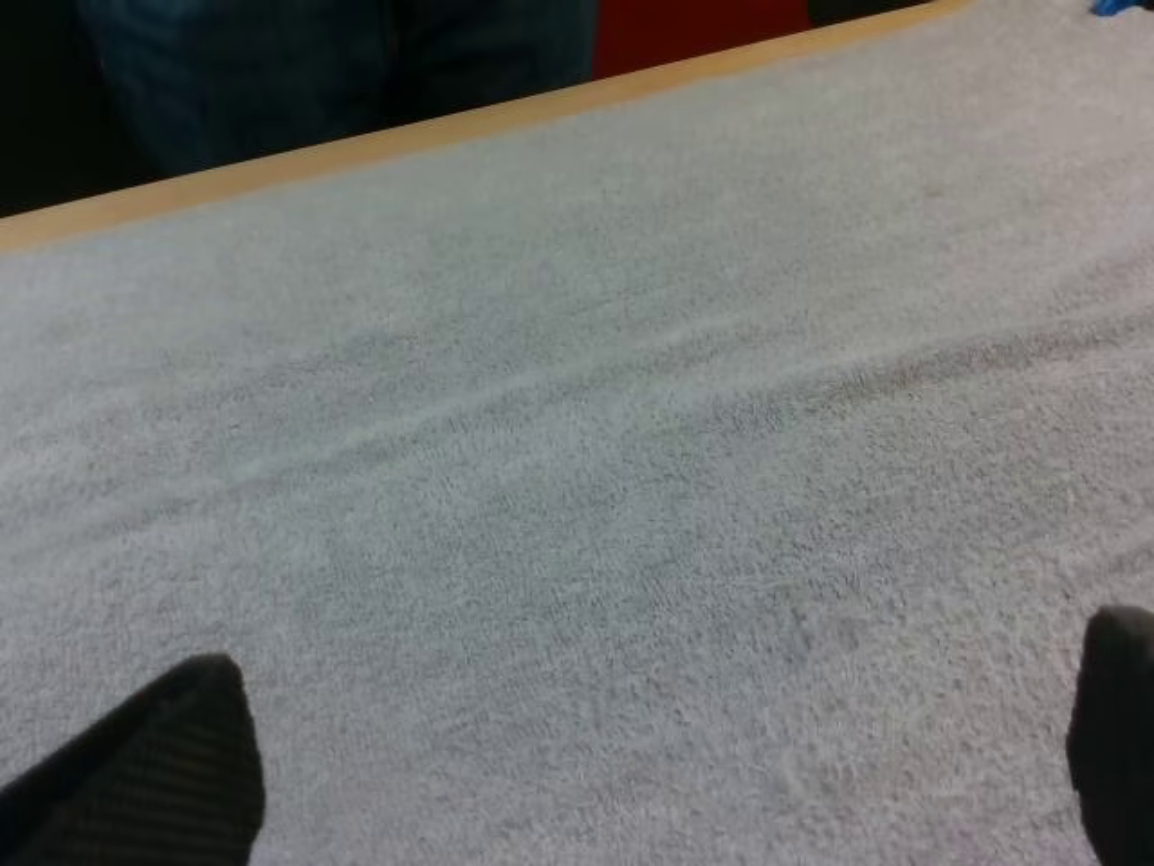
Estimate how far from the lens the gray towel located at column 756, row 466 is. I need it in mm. 455 millimeters
